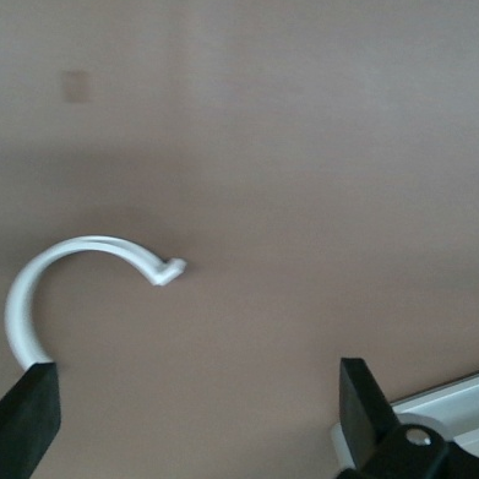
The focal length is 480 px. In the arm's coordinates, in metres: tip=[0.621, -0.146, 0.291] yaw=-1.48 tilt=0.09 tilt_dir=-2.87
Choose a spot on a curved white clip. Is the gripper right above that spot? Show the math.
Curved white clip: at (65, 249)
Going straight down, the gripper lands at: (215, 199)
Gap right in the picture ≈ -0.145 m
Gap up in the picture ≈ -0.043 m
Picture right, in the arm's axes = (cos(yaw), sin(yaw)) = (cos(-1.48), sin(-1.48)) = (0.091, -0.996)
Picture up, in the arm's axes = (-sin(yaw), cos(yaw)) = (0.996, 0.091)
Move = gap right × picture right + gap up × picture up = -0.145 × (0.091, -0.996) + (-0.043) × (0.996, 0.091) = (-0.056, 0.141) m
New position = tip + move = (0.621, -0.146) + (-0.056, 0.141) = (0.565, -0.005) m
Length of the move = √((-0.056)² + 0.141²) = 0.152 m
Lined up (within 0.02 m)? 0.152 ≥ 0.02, so no
